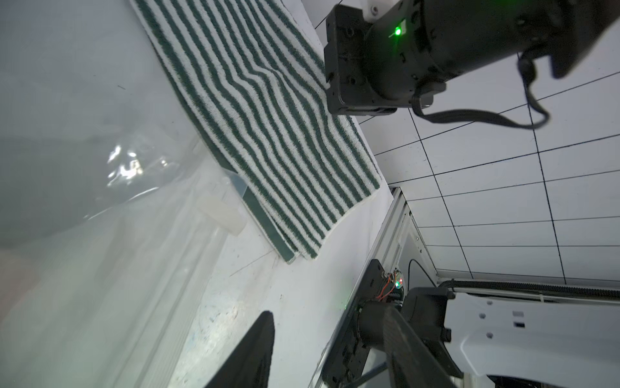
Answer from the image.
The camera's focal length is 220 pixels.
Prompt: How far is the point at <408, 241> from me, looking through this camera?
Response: 0.536 m

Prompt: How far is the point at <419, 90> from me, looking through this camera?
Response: 0.154 m

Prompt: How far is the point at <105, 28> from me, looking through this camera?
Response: 0.183 m

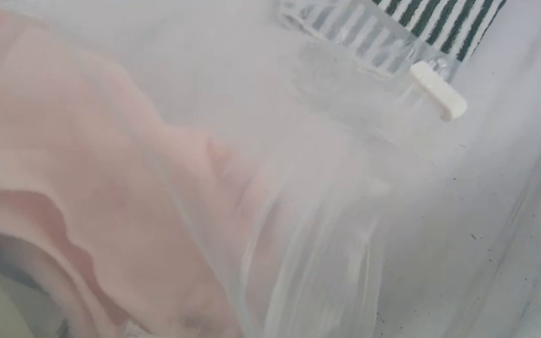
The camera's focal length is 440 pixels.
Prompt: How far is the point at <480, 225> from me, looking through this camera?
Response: 0.363 m

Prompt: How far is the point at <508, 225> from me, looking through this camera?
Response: 0.368 m

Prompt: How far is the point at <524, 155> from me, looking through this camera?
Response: 0.399 m

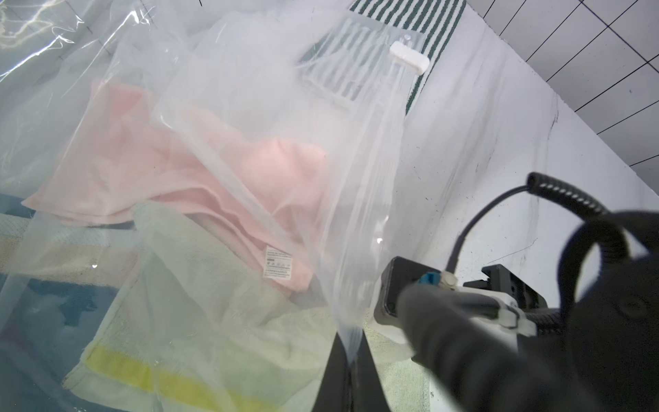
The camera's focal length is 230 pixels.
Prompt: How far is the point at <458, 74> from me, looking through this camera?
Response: 0.413 m

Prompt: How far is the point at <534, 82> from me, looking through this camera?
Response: 0.443 m

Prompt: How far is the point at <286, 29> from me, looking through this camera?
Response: 0.376 m

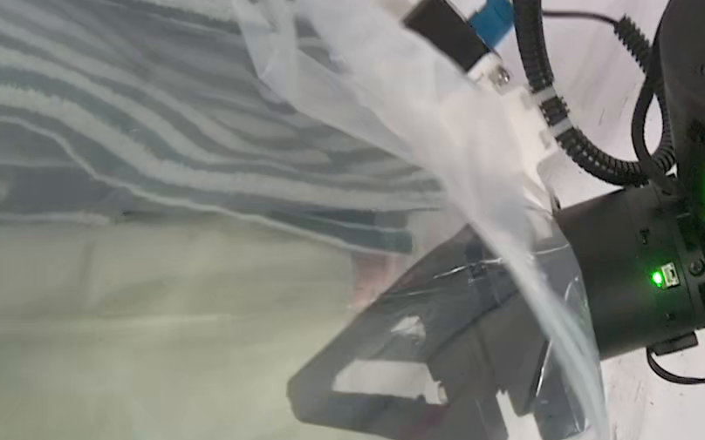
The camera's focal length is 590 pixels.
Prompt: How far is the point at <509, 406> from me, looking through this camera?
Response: 0.180 m

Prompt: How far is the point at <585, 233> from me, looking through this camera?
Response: 0.187 m

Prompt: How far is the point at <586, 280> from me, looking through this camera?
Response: 0.184 m

